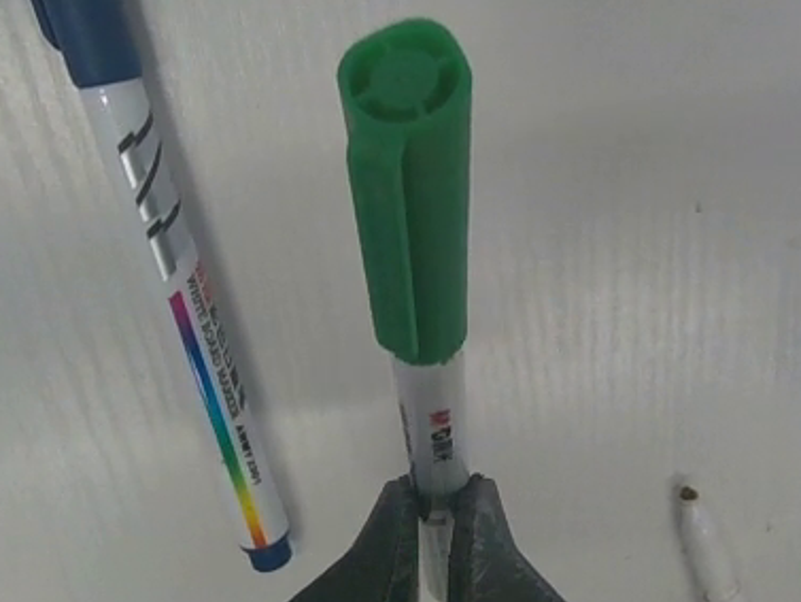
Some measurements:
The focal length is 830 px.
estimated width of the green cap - 1.1 centimetres
